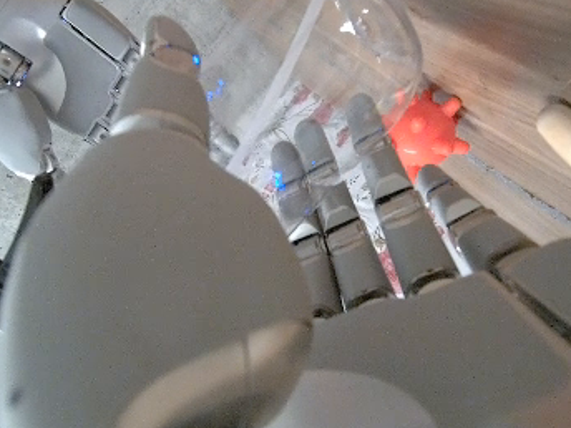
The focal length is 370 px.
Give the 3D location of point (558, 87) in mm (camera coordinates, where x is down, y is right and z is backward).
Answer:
(-53, 125, -166)

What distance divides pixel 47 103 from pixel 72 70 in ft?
0.096

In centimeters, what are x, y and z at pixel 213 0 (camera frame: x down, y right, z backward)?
(-41.7, -15.3, -79.1)

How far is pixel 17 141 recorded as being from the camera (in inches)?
10.01

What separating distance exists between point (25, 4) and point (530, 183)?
1.244ft

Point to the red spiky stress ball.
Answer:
(424, 121)

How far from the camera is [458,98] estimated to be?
257 millimetres

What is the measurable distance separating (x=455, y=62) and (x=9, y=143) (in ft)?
0.968

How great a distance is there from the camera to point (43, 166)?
10.47 inches

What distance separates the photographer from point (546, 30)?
0.478ft

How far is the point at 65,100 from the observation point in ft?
0.927

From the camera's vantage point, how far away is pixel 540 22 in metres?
0.145

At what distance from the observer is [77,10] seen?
269mm

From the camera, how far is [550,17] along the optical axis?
0.139 metres

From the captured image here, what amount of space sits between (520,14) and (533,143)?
0.325 ft
